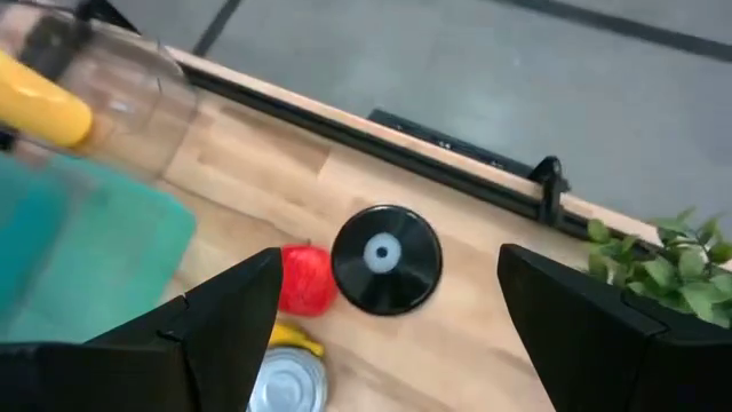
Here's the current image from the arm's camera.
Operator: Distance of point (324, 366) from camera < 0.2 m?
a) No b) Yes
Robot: a)
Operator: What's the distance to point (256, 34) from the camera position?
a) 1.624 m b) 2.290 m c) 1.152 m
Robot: a)
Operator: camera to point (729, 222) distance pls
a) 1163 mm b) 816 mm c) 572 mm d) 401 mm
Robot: a)
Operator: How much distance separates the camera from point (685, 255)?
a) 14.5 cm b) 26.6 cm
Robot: b)
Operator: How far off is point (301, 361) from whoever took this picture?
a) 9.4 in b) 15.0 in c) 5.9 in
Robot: b)
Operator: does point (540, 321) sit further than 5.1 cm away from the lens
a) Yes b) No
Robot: a)
